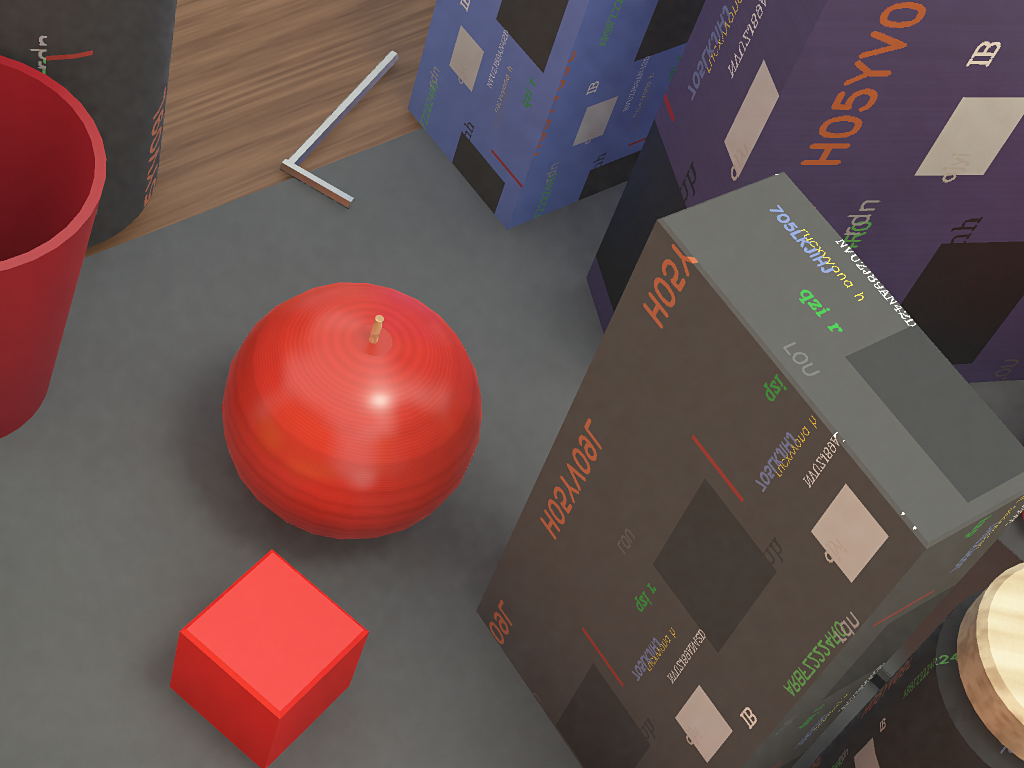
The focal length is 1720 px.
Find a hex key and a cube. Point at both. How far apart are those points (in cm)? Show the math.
Hex key: pixel (327, 128), depth ≈ 63.2 cm
Cube: pixel (267, 658), depth ≈ 46.6 cm
Offset in the image plane ≈ 16.8 cm
Depth offset = 63.2 - 46.6 = 16.6 cm
Total distance = √(offset in the image plane² + depth offset²) = √(16.8² + 16.6²) = 23.6 cm
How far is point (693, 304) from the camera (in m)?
0.39
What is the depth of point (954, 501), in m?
0.36
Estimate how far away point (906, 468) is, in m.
0.36
